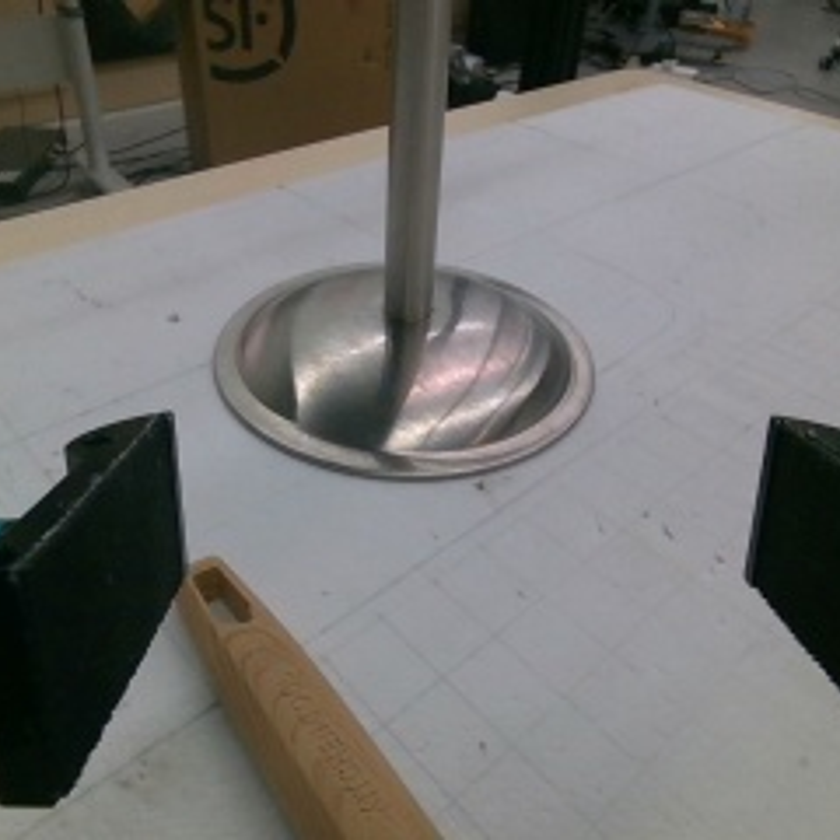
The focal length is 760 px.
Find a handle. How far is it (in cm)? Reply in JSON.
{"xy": [299, 719], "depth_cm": 16.3}
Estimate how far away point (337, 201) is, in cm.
42.4
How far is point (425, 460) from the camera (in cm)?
25.3
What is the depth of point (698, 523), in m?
0.240
